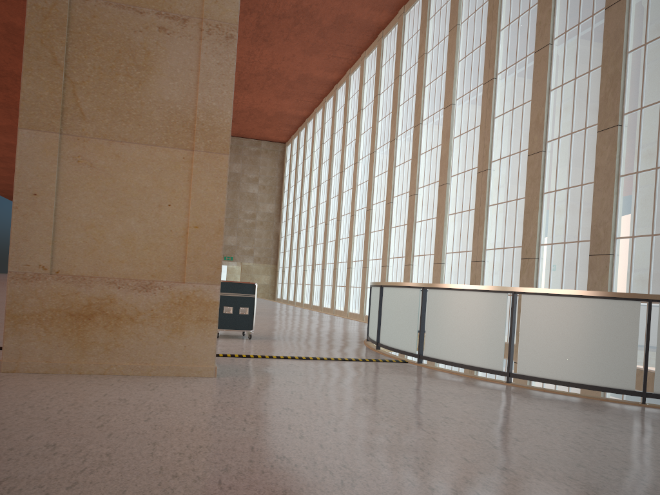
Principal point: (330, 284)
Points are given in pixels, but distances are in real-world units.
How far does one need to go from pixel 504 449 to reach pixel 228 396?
142 inches

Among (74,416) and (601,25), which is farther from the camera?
(601,25)

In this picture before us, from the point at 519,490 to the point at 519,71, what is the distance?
751 inches

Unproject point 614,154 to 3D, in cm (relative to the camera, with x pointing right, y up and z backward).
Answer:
(772, 354, -1548)

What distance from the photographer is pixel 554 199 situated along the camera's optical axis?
17985 millimetres

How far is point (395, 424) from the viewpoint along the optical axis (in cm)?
660

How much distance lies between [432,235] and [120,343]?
19680 millimetres

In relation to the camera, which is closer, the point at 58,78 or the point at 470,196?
the point at 58,78

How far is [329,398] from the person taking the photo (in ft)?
25.8

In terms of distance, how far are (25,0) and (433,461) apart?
39.0m

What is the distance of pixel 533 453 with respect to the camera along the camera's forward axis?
575cm

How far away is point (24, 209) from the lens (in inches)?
325

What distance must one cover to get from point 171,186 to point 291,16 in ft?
93.8

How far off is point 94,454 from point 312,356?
25.8 feet

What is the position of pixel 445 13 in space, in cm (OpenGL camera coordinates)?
(539, 1266, -2657)

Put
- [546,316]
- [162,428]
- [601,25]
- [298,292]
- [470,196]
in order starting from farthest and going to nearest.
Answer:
[298,292]
[470,196]
[601,25]
[546,316]
[162,428]

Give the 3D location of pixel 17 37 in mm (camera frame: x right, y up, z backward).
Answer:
(-21548, 17066, -39275)

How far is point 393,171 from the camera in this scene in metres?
31.3

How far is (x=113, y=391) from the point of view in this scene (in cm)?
738

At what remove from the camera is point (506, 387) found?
1001cm

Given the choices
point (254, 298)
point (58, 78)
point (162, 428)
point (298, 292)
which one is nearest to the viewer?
point (162, 428)

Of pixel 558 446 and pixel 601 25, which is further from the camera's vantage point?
pixel 601 25

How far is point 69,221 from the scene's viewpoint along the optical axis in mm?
8437
